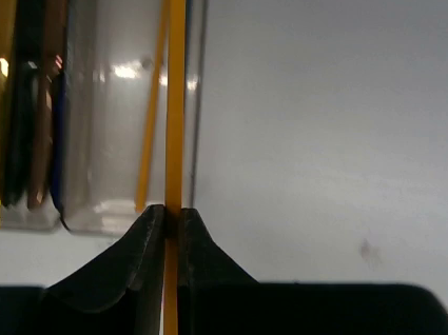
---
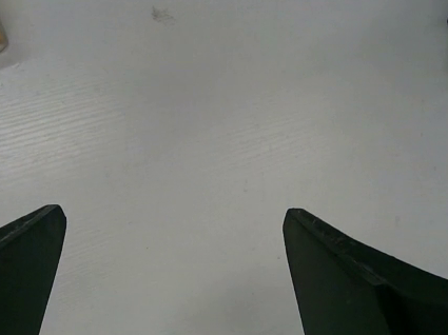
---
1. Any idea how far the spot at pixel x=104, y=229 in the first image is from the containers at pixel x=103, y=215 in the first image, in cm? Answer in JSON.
{"answer_cm": 1.0}
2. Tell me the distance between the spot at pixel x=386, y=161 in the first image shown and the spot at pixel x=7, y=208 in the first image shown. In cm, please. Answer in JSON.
{"answer_cm": 28.3}
